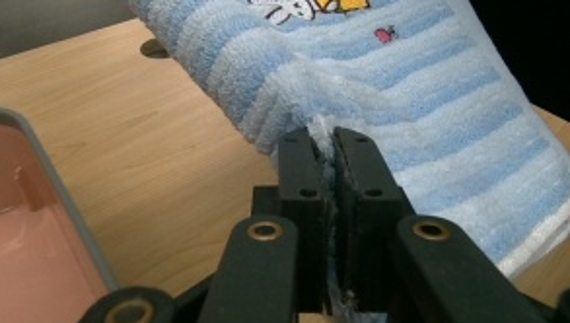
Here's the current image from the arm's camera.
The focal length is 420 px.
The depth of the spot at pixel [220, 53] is 0.13 m.
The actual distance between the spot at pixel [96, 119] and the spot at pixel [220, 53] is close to 0.30 m.
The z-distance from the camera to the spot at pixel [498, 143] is 0.18 m.
